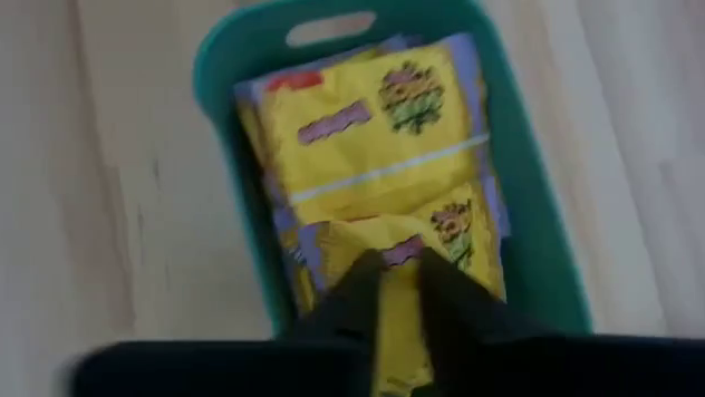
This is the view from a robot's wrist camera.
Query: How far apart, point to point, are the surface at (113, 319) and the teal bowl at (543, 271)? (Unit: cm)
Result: 17.6 cm
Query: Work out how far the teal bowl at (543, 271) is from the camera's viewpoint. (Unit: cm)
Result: 13.0 cm
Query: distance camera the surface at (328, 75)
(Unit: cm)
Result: 12.6 cm
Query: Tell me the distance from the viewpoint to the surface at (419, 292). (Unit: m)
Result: 0.092 m
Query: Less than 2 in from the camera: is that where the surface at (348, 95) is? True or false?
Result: False
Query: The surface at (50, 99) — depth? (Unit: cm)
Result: 16.1 cm
